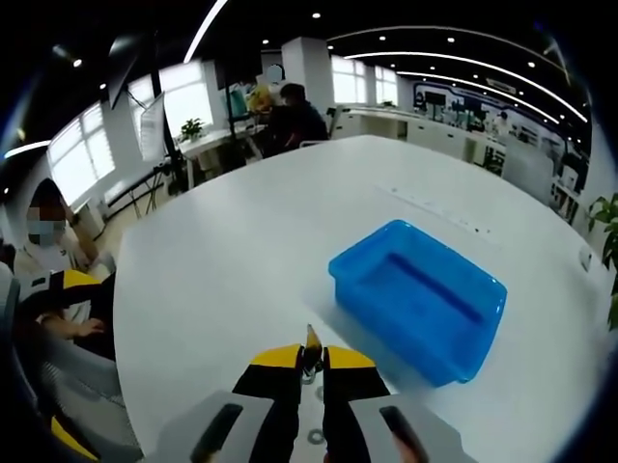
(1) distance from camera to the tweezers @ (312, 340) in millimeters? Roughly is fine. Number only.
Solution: 101
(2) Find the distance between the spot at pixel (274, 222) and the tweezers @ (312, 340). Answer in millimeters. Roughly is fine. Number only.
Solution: 275
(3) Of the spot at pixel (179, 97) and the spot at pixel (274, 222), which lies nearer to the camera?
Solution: spot at pixel (274, 222)
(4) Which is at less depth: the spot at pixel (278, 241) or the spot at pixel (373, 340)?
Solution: spot at pixel (373, 340)
